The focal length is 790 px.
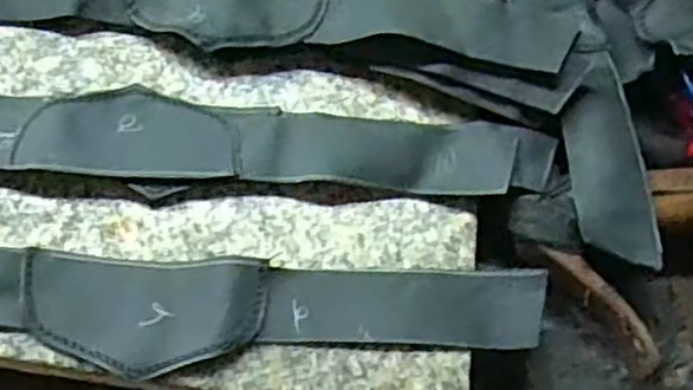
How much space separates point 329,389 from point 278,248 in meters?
0.058

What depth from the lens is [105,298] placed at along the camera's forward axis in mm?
287

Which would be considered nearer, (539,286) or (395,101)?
(539,286)

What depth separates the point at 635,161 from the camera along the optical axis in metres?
0.326

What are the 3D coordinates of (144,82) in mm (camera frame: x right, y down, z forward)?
(-88, -49, 339)

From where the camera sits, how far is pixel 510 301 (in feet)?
0.992

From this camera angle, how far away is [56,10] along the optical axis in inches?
13.42

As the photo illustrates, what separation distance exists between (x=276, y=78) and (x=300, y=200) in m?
0.061

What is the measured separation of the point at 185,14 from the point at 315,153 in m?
0.085

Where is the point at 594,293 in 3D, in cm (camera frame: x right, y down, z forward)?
(9.3, 3.7, 30.7)

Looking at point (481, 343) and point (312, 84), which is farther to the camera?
point (312, 84)

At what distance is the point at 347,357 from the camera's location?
11.40 inches

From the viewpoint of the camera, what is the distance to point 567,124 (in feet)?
1.100

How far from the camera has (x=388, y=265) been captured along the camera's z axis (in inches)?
12.16

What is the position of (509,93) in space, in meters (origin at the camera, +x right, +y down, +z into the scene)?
(0.066, -0.041, 0.331)

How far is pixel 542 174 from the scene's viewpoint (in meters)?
0.321

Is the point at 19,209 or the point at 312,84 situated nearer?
the point at 19,209

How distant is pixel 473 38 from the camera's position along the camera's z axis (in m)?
0.333

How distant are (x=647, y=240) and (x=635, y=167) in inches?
1.25

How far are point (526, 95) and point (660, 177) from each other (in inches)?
2.47

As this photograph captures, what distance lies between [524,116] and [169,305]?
16.3 centimetres
